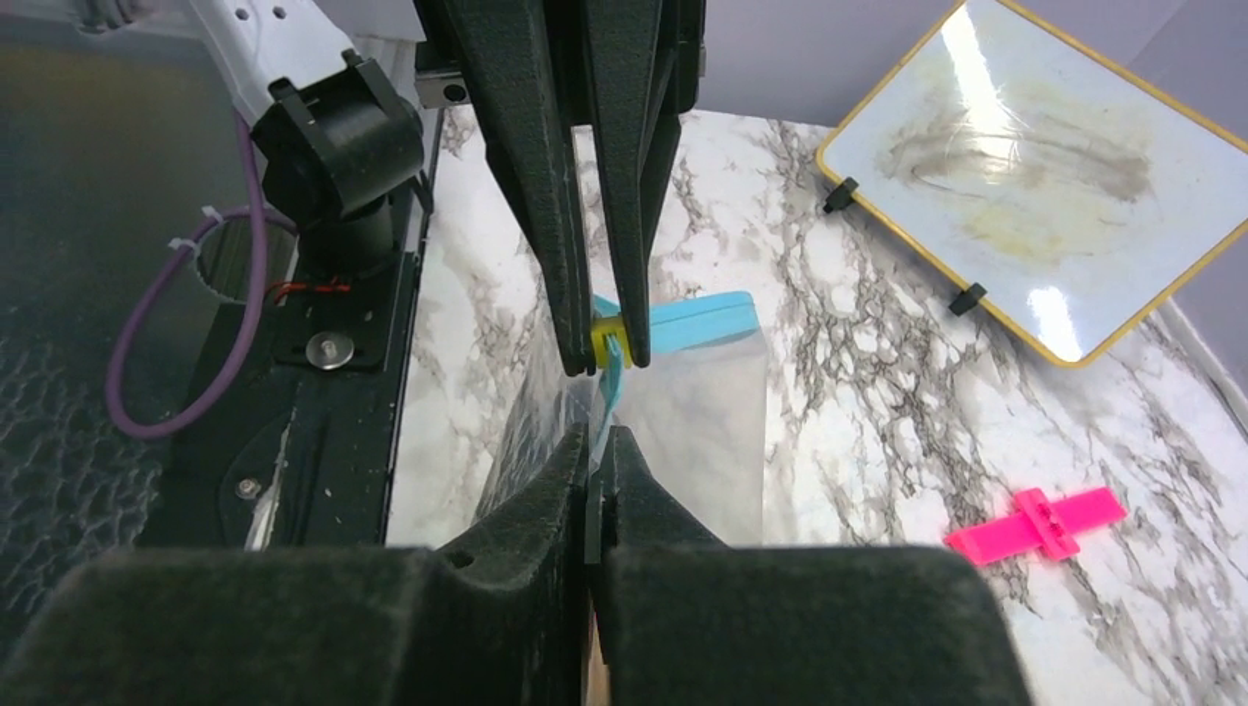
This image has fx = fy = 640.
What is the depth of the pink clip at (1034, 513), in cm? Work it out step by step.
Actual size ≈ 4.2 cm
Edge pixels: (1033, 488), (1037, 547)
Size in the image = √((1037 - 1033)² + (547 - 488)²) = 59 px
Distance = focal length · actual size / size in the image = 640 · 4.2 / 59 = 45.6 cm
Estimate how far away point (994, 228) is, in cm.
54.4
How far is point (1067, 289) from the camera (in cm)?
51.8
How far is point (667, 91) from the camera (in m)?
0.170
